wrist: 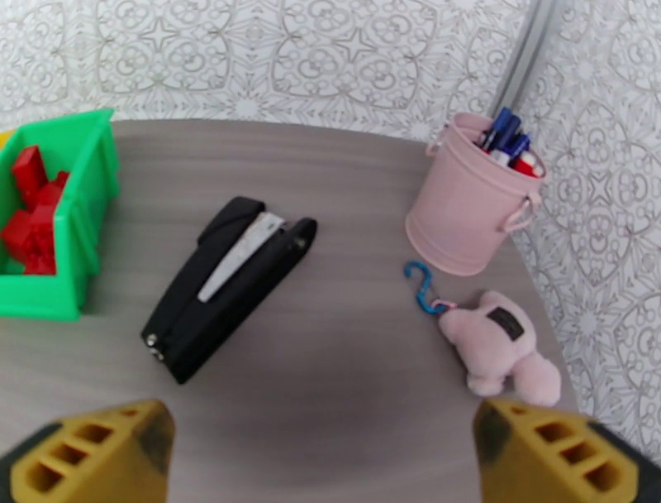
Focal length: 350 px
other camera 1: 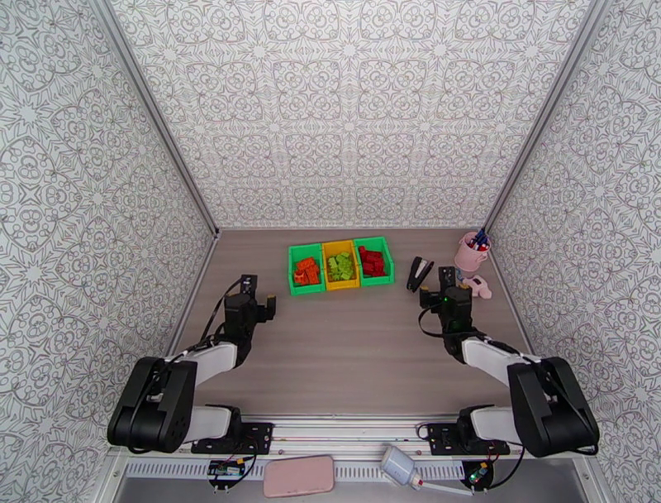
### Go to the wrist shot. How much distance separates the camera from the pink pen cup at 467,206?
25.0 cm

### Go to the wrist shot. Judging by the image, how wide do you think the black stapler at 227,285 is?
5.8 cm

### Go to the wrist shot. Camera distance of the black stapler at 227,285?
20.8 cm

